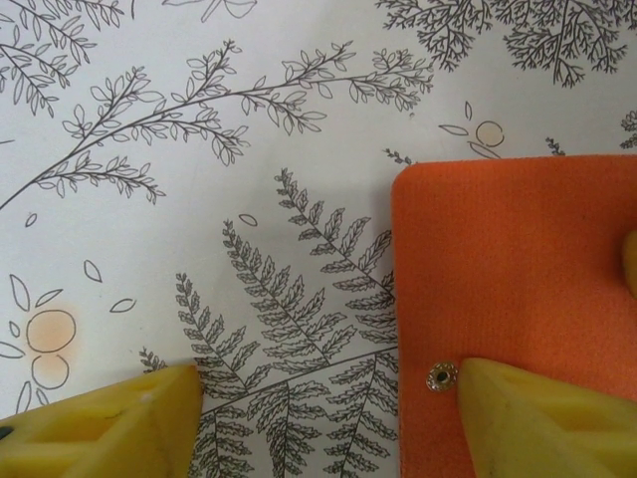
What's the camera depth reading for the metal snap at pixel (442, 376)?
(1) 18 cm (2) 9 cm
2
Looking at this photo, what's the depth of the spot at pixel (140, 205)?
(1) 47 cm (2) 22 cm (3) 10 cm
3
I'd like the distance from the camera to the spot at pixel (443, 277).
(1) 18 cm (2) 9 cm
2
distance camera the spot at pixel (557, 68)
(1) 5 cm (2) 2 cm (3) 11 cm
3
